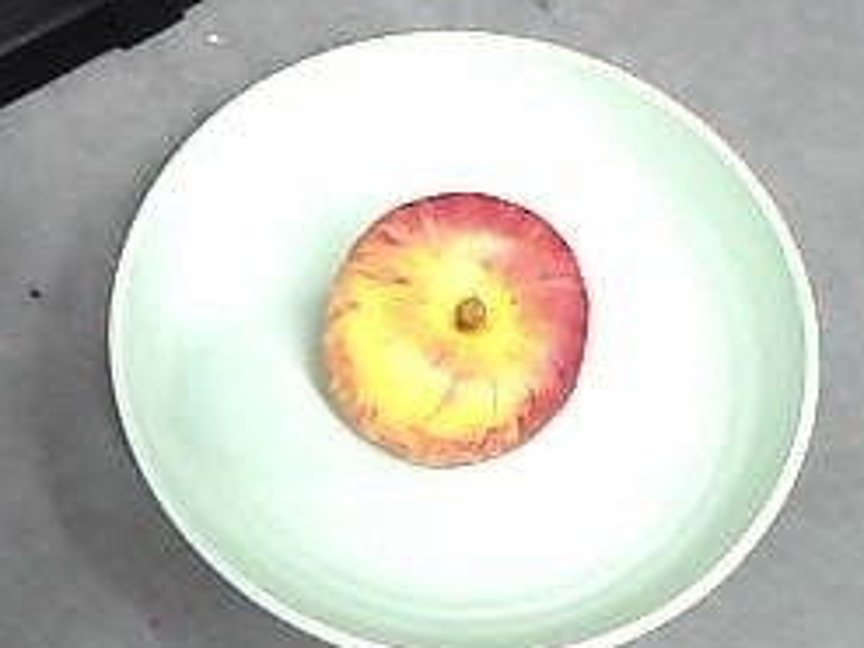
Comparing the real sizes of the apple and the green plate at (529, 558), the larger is the green plate.
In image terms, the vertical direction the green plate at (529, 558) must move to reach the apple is up.
